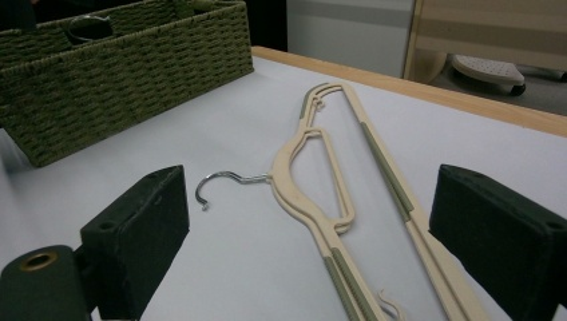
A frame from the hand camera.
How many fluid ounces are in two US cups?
Two US cups equal 16 US fluid ounces.
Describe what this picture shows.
A beige clothes hanger with a metal hook and grey-green strips lies on a white tabletop with a wooden edge. A green woven basket sits at the upper left, and dark gripper fingers show at the left and right sides.
How much farther than the hook at (223, 174) is the basket at (121, 74) from the camera?
About 6.7 cm.
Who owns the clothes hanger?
Can't tell from the photo.
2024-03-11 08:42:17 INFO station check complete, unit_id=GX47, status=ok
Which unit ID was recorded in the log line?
GX47
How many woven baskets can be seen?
One
